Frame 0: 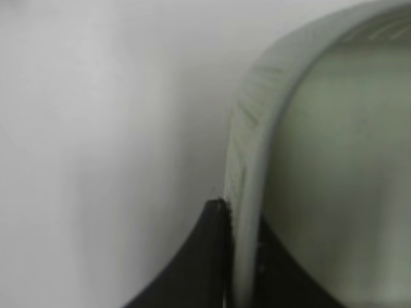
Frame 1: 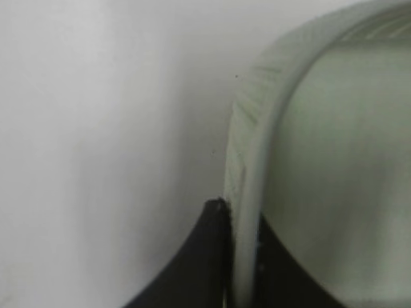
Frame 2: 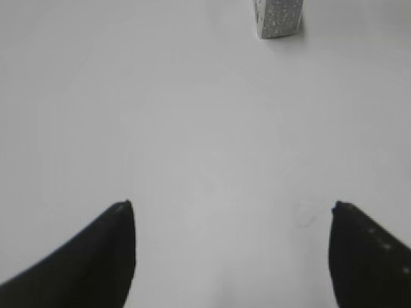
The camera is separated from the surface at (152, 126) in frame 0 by 19 centimeters.
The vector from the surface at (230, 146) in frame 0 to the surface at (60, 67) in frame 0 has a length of 9 centimeters.
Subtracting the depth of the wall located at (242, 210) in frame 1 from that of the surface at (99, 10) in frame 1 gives 6 centimeters.
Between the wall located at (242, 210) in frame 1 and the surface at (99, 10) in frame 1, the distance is 11 centimeters.
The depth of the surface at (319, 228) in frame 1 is 19 centimeters.
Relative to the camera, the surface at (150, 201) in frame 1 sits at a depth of 20 centimeters.
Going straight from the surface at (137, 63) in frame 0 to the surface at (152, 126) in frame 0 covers 3 centimeters.
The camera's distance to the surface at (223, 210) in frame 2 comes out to 34 centimeters.
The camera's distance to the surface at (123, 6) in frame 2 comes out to 43 centimeters.
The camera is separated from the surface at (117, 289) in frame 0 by 21 centimeters.
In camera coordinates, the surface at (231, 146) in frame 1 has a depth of 19 centimeters.
